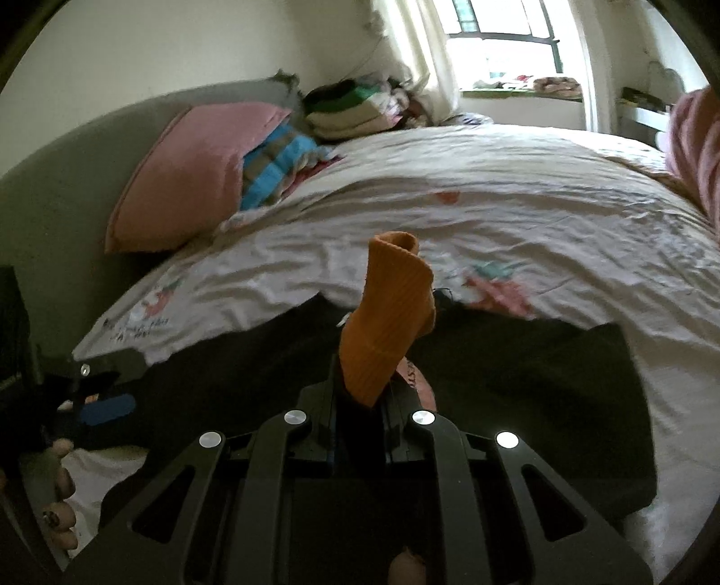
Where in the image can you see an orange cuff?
(386, 315)
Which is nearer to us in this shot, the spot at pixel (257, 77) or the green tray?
No green tray in this image
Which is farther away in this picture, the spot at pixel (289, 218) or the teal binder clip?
Teal binder clip not visible
